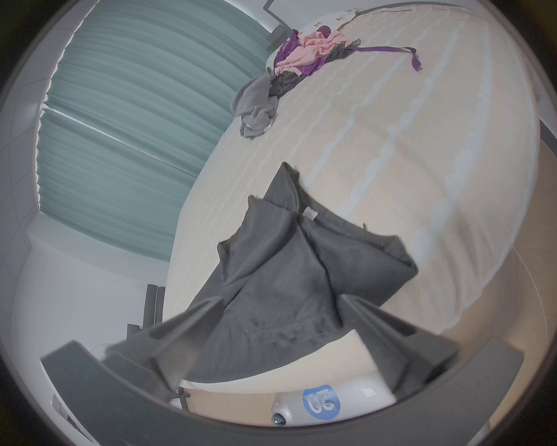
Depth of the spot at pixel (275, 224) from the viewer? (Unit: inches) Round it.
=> 7 in
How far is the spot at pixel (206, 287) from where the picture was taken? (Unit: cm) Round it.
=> 30 cm
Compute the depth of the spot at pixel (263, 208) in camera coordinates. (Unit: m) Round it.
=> 0.22 m
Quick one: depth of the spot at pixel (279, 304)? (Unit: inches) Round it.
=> 6 in
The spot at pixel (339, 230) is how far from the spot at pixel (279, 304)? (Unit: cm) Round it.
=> 10 cm
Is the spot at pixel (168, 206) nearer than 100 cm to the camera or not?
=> no
